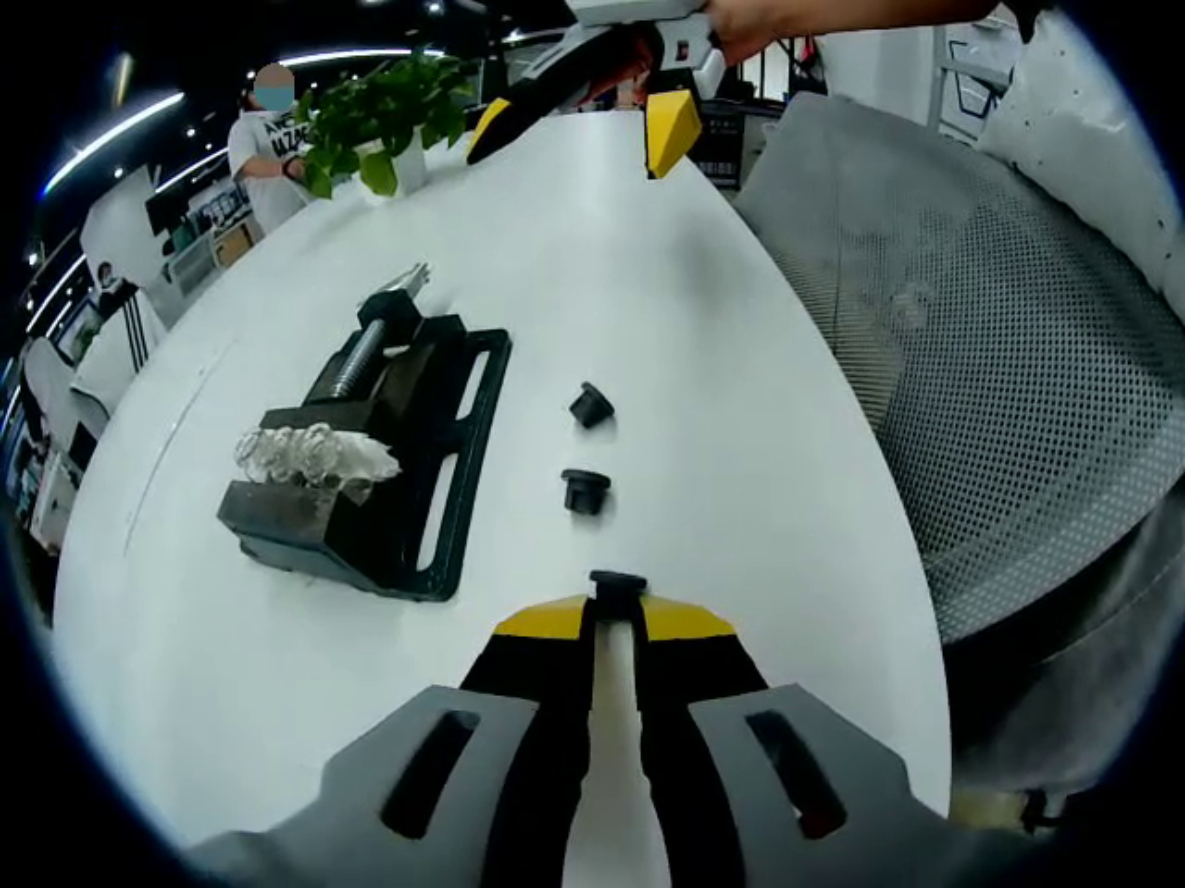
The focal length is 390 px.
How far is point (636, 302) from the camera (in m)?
0.246
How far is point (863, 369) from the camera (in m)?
0.194
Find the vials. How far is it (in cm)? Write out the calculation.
Pixel: (586, 493)
Opposite edges: (579, 514), (587, 470)
Span in the image = √((587 − 579)² + (514 − 470)²) = 45 px
Real span ≈ 1.7 cm
Distance = focal length × real span ÷ span in the image = 390 × 1.7 ÷ 45 = 14.7 cm
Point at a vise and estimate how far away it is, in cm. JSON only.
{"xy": [423, 398], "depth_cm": 17.0}
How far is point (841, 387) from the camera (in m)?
0.189
